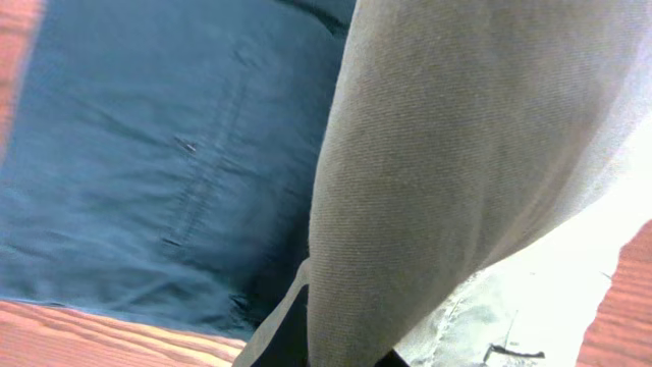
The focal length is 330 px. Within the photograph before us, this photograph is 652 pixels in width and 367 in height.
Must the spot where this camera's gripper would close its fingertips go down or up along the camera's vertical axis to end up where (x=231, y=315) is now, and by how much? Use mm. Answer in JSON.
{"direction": "down", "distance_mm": 57}

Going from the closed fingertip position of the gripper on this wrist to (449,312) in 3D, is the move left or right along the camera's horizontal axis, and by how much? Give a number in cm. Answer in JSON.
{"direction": "right", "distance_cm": 7.5}

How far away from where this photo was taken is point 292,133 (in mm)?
209

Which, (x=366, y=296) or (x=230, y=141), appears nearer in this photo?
(x=366, y=296)

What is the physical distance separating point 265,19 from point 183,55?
5.8 cm

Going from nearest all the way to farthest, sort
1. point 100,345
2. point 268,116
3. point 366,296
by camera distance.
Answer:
point 366,296 < point 268,116 < point 100,345

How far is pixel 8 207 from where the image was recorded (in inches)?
8.91

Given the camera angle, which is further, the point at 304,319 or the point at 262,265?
the point at 262,265

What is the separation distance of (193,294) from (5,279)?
0.129 metres

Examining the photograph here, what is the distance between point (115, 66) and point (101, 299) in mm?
159

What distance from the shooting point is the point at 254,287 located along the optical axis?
0.226 metres

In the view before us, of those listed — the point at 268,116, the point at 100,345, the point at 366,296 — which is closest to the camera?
the point at 366,296

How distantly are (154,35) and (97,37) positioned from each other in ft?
0.134

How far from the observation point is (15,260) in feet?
0.740

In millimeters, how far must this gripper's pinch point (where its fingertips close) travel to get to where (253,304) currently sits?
151

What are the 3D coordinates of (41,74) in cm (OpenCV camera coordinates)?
(-19.7, -7.5, 22.5)

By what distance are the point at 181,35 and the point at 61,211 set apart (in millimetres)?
145

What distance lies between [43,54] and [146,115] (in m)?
0.087

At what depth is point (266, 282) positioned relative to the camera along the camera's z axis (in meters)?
0.226

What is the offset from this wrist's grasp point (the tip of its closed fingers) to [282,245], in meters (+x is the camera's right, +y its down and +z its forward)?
(-0.030, 0.007, 0.128)

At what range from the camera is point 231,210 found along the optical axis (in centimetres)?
21.6

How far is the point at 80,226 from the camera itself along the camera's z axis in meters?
0.223

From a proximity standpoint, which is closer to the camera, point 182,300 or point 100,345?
point 182,300

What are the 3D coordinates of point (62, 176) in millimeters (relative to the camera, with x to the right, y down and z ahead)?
(-181, -5, 223)

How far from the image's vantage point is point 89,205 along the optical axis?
0.221 metres

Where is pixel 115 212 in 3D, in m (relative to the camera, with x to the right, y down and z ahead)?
(-0.142, 0.019, 0.219)

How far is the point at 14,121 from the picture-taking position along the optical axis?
0.226 meters
